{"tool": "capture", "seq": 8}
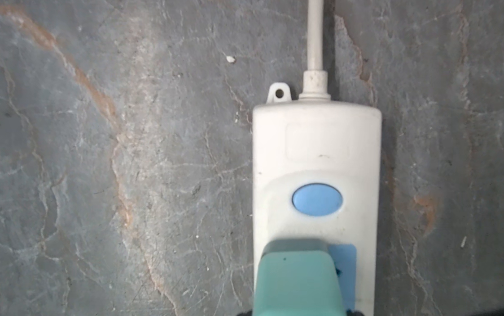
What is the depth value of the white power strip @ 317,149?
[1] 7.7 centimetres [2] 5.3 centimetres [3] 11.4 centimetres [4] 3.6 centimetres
[3]
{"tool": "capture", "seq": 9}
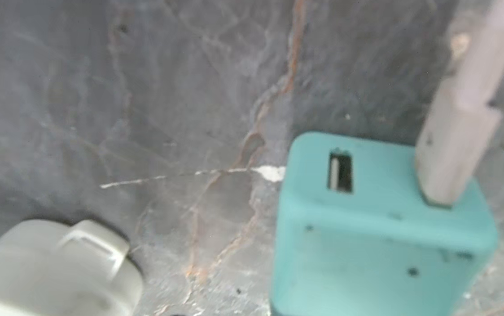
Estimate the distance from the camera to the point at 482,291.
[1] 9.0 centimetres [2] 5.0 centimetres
[1]
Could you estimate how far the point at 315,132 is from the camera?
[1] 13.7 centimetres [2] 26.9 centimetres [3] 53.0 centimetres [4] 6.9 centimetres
[4]
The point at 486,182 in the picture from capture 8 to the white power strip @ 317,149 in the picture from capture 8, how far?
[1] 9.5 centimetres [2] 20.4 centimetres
[1]
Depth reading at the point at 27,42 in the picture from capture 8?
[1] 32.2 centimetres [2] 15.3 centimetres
[2]
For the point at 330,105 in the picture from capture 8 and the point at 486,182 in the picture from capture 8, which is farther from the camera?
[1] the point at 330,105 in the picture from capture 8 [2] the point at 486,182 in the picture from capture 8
[2]
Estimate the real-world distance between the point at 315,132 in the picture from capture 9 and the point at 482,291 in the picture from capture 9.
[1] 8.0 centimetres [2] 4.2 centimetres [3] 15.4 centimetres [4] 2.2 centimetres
[1]
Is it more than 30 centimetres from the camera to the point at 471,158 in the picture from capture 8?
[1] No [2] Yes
[1]
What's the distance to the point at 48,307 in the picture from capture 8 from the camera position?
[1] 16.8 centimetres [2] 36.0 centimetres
[1]
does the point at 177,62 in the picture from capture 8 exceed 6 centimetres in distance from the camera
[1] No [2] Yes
[2]
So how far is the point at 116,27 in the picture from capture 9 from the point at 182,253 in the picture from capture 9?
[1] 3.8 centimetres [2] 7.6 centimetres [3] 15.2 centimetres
[2]
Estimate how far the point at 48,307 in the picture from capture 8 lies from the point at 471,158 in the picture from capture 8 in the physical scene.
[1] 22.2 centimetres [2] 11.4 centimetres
[1]
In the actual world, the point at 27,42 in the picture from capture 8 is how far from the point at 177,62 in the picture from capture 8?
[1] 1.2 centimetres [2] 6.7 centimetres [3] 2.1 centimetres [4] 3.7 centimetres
[2]
